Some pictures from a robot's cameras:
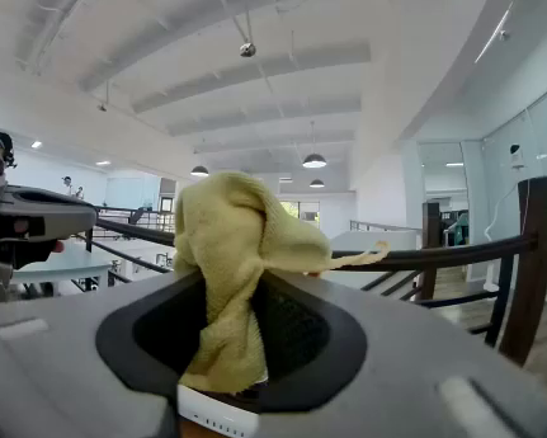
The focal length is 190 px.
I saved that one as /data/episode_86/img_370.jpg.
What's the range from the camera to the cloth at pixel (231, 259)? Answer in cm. around 8.5 cm
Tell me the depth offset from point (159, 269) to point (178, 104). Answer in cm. around 236.9 cm
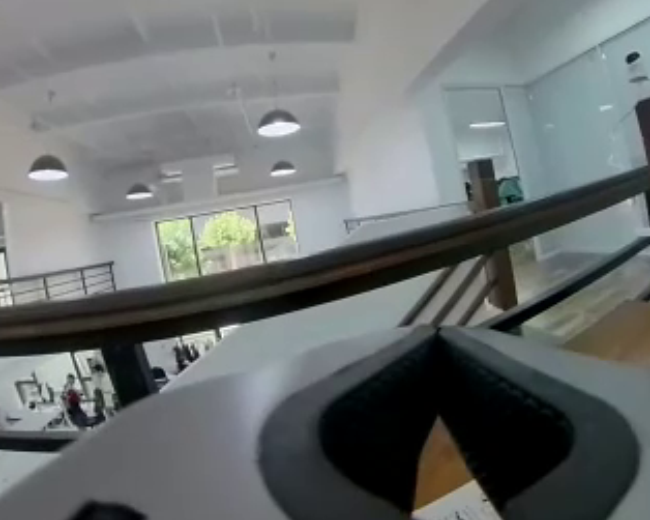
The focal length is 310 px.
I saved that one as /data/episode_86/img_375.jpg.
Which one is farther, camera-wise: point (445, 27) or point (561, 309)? point (561, 309)
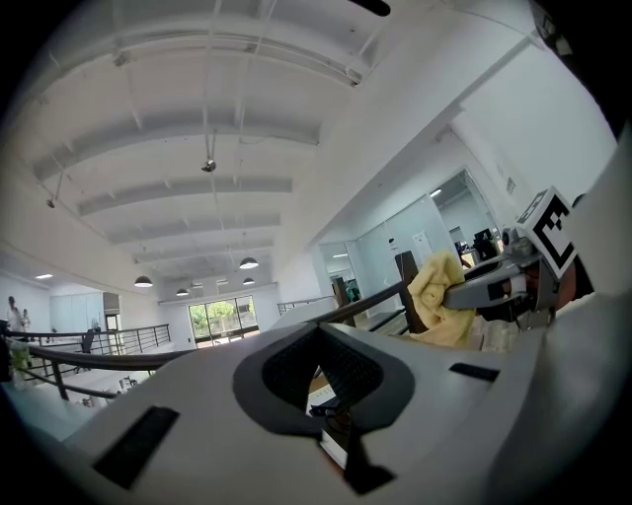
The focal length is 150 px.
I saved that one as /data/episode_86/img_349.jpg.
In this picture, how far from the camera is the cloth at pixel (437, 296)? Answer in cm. around 14.9 cm
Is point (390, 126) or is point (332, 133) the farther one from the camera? point (332, 133)
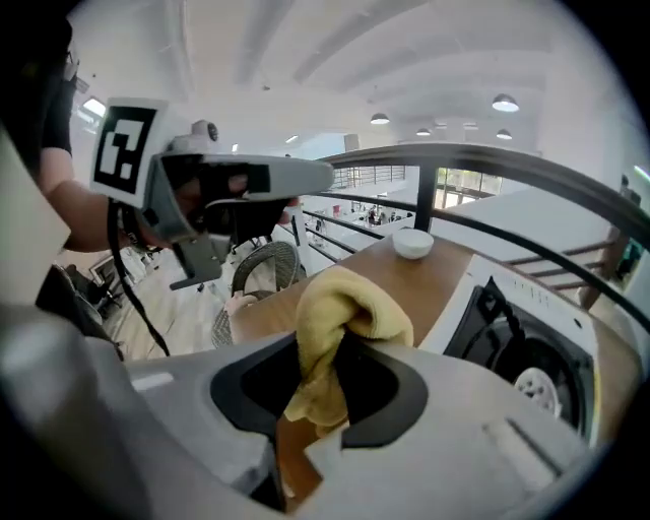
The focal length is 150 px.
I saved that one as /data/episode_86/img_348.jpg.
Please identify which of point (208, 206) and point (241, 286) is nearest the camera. point (208, 206)
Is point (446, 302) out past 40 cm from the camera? nope
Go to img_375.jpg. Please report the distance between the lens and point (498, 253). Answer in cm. around 202.2 cm
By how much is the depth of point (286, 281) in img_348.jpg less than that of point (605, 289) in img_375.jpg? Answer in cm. 129.6 cm
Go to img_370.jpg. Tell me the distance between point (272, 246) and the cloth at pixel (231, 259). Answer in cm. around 2.2 cm
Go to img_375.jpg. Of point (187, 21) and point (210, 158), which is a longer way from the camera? point (210, 158)
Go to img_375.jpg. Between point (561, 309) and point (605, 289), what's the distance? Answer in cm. around 50.4 cm
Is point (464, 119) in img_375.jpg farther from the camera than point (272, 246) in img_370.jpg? yep
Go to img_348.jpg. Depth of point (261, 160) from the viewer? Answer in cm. around 8.9 cm
